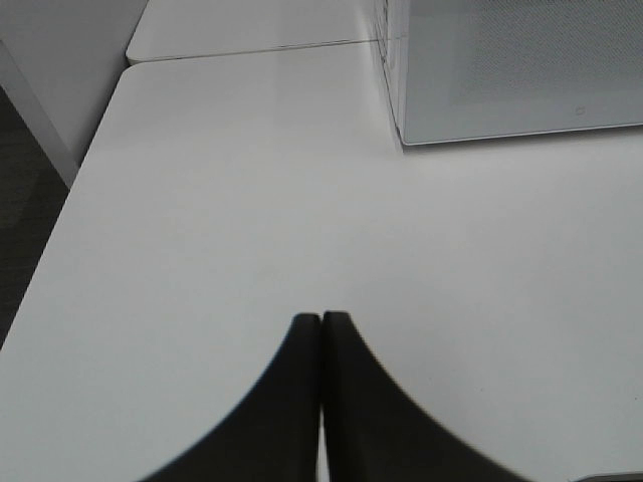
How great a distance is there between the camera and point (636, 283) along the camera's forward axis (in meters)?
0.405

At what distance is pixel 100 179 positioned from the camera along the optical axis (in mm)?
562

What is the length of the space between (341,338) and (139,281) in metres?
0.398

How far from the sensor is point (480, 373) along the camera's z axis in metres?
0.370

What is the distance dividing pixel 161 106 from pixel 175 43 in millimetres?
162

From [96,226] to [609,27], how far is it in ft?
1.694

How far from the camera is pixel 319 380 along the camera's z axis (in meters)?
0.095

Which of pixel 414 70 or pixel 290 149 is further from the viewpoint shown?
pixel 290 149

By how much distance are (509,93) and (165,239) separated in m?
0.365

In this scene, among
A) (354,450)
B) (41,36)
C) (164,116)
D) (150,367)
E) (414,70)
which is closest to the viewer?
(354,450)

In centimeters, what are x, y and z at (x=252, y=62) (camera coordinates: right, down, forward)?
(-9.4, -22.0, 69.8)

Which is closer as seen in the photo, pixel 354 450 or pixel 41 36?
pixel 354 450

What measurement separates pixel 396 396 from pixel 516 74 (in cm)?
45.4

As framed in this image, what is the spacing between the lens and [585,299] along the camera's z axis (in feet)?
1.312

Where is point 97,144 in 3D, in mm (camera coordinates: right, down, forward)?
(-269, -91, 607)

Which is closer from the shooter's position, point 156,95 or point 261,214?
point 261,214

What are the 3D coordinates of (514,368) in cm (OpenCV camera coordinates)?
(14.4, 11.0, 37.0)

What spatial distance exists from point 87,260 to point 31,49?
0.231 meters

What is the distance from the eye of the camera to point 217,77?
2.236 ft

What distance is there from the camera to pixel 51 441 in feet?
1.204

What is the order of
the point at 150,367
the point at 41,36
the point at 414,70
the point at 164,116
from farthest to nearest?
the point at 164,116, the point at 41,36, the point at 414,70, the point at 150,367

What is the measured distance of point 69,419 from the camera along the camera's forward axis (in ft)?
1.238

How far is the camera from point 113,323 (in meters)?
0.431
